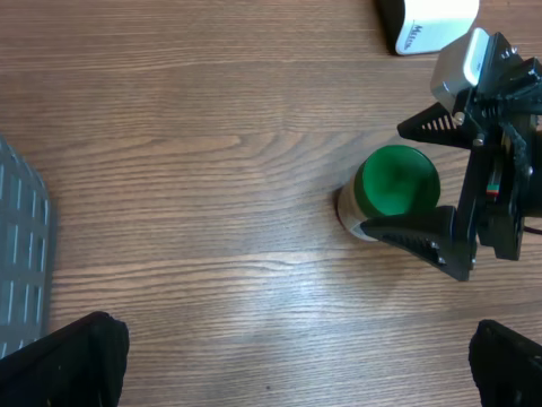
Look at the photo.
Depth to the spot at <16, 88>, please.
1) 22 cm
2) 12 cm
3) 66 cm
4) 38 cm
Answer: 4
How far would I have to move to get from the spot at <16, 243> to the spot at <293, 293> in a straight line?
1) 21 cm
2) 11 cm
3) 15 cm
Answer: 1
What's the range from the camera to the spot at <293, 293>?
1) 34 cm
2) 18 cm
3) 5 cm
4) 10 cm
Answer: 1
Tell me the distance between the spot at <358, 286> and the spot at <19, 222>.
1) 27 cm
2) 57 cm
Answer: 1
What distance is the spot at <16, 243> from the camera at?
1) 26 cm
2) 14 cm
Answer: 1
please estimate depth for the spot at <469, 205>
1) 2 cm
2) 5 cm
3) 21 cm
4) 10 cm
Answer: 3
